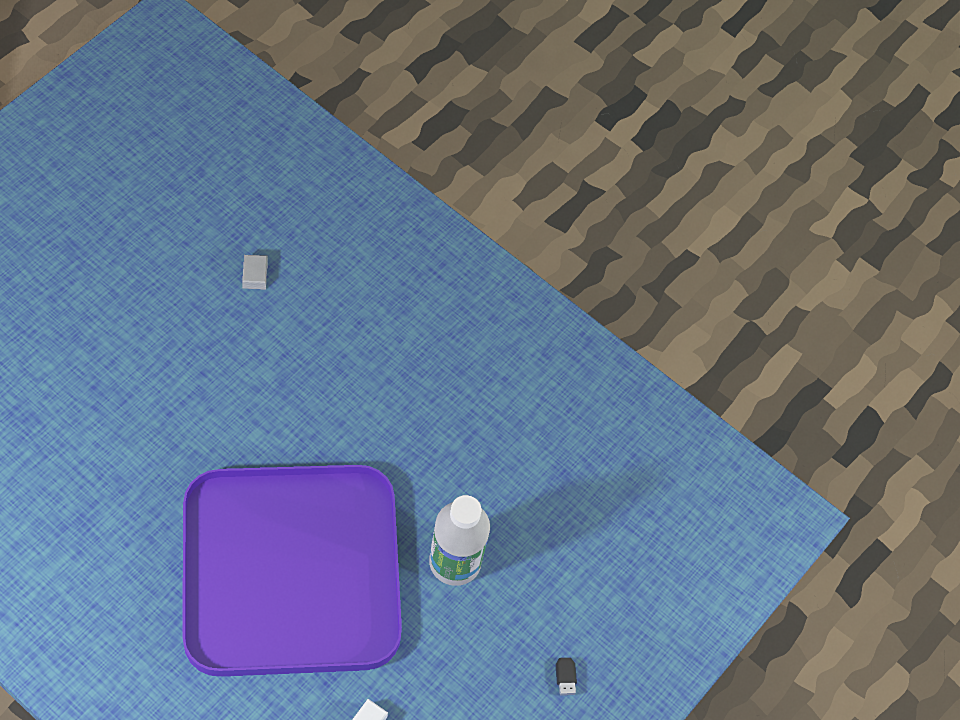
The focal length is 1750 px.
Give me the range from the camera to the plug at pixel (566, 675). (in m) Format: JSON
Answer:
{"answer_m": 1.80}
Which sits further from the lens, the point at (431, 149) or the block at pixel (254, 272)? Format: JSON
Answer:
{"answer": "point at (431, 149)"}
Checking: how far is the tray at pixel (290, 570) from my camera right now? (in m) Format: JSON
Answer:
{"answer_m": 1.83}
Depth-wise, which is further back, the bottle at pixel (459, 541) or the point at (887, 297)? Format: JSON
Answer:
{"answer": "point at (887, 297)"}
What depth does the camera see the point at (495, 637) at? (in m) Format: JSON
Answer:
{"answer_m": 1.82}
